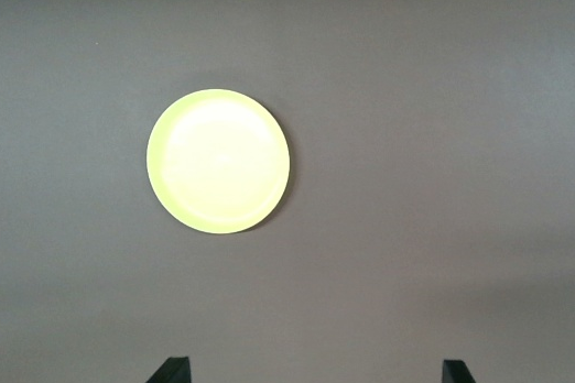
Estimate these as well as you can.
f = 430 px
**From this photo, how wide is the yellow plate? Give it in m. Tell me briefly.**
Somewhere near 0.185 m.

